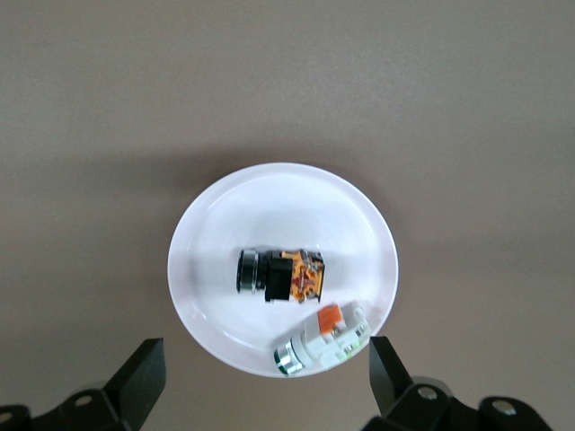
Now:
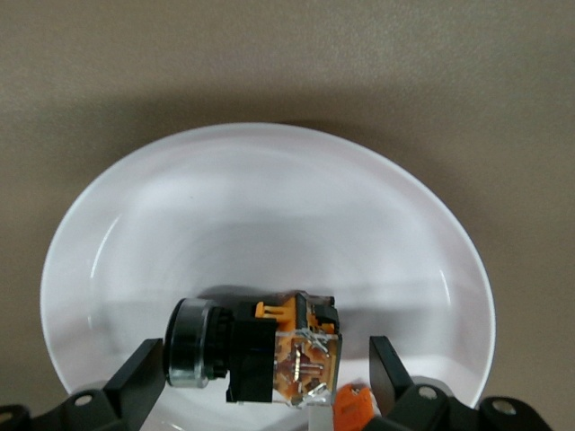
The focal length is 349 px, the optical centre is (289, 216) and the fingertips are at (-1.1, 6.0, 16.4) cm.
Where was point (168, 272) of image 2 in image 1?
[233, 237]
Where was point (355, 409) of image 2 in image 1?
[330, 315]
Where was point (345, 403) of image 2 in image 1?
[324, 313]
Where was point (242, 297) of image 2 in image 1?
[272, 250]
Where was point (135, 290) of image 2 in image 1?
[214, 247]
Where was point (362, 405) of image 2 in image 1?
[333, 313]
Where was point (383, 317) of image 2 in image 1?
[345, 263]
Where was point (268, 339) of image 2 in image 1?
[288, 265]
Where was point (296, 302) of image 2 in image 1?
[301, 252]
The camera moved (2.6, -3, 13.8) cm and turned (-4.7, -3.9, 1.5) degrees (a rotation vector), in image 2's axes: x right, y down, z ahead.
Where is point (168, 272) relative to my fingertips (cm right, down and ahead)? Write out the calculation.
Match in image 1: (233, 237)
Lens distortion: small
Without the rotation = (233, 237) rotated by (4.7, 3.9, -1.5) degrees = (257, 209)
Parallax in x = 257 − 168 = 89 px
Pixels from centre = 257 − 289 = -32 px
Depth = (focal length × move right − pixels from centre × move ahead) / parallax = (349 × 2.6 − (-32) × 13.8) / 89 = (907.4 − (-441.6)) / 89 = 1349 / 89 = 15.2 cm
Right of the camera = (x − centre x) × depth / focal length = (168 − 289) × 15.2 / 349 = -5.3 cm
Down from the camera = (y − centre y) × depth / focal length = (272 − 216) × 15.2 / 349 = 2.4 cm
Offset = (right, down, depth) − fingertips = (-5.3, 2.4, 15.2) − (-1.1, 6.0, 16.4) = (-4.2, -3.6, -1.2) cm
Would the fingertips close on that exact spot? no
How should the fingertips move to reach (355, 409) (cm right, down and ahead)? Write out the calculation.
Match in image 1: (330, 315)
Lens distortion: small
Without the rotation = (330, 315) rotated by (4.7, 3.9, -1.5) degrees = (355, 284)
Parallax in y = 284 − 409 = -125 px
Pixels from centre = 284 − 216 = 68 px
Depth = (focal length × move down − pixels from centre × move ahead) / parallax = (349 × (-3) − 68 × 13.8) / (-125) = (-1047 − 938.4) / (-125) = -1985.4 / (-125) = 15.9 cm
Right of the camera = (x − centre x) × depth / focal length = (355 − 289) × 15.9 / 349 = 3.0 cm
Down from the camera = (y − centre y) × depth / focal length = (409 − 216) × 15.9 / 349 = 8.8 cm
Offset = (right, down, depth) − fingertips = (3.0, 8.8, 15.9) − (-1.1, 6.0, 16.4) = (4.1, 2.8, -0.5) cm
Would the fingertips close on that exact spot? no
